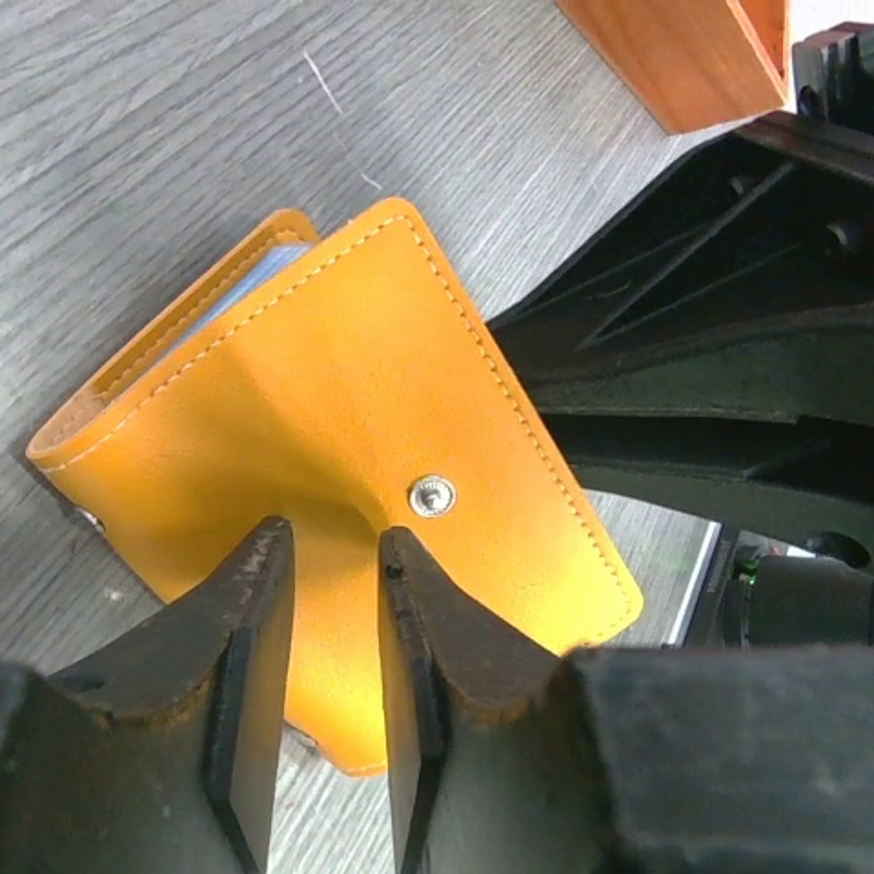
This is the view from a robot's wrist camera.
Distance the end effector must still advance to come level with the card holder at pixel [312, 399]?
1.2 cm
Compute the lateral displacement of the card holder from the center of the fingertips.
left: 0.3 cm
